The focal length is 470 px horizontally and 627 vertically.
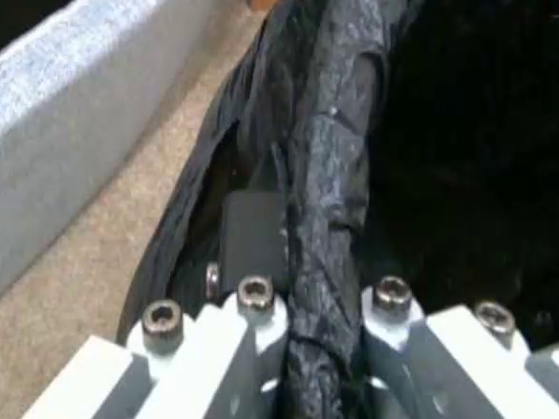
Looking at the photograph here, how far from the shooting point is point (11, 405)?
1.341ft

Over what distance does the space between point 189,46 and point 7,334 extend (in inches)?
13.06

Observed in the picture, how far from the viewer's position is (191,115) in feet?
2.039

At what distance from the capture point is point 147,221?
20.75 inches

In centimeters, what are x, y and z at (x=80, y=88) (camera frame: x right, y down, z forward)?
(-17.5, -8.0, 39.6)

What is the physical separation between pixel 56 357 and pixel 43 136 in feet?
0.532

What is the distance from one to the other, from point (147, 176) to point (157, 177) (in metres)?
0.011

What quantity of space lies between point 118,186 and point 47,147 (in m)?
0.149

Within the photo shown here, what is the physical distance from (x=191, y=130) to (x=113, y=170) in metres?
0.116

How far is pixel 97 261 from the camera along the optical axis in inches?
19.34

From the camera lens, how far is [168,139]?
591 millimetres

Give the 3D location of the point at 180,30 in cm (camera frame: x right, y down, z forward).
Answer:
(-11.7, -15.9, 53.6)

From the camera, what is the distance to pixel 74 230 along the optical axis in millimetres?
500

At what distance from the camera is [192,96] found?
637mm

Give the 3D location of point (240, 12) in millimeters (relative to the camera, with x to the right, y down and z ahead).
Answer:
(-64, -241, 750)

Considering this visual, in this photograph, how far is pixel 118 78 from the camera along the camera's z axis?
44.5 centimetres

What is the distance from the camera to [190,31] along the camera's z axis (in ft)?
1.870
